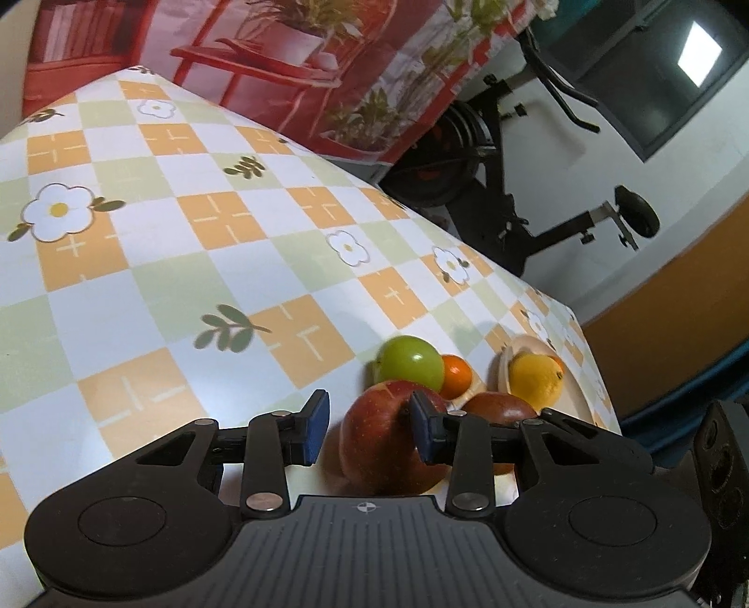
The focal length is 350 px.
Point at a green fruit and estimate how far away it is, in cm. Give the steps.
Location: (407, 358)
Opposite edges: (377, 357), (443, 367)
Size in pixels = √((443 - 377)² + (367 - 357)²) = 67 px
Actual size ≈ 4.3 cm
Distance from the camera = focal length × actual size / size in pixels = 350 × 4.3 / 67 = 22.5 cm
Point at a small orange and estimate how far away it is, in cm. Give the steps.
Location: (458, 374)
Opposite edges: (454, 398), (458, 356)
Size in pixels = √((458 - 454)² + (398 - 356)²) = 42 px
Actual size ≈ 3.1 cm
Distance from the camera = focal length × actual size / size in pixels = 350 × 3.1 / 42 = 25.8 cm
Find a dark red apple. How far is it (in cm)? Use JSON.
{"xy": [380, 461], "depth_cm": 13.9}
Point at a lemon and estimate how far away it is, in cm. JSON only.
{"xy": [537, 376], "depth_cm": 27.3}
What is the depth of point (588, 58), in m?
1.031
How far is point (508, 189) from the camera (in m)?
1.377
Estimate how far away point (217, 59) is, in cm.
49.5
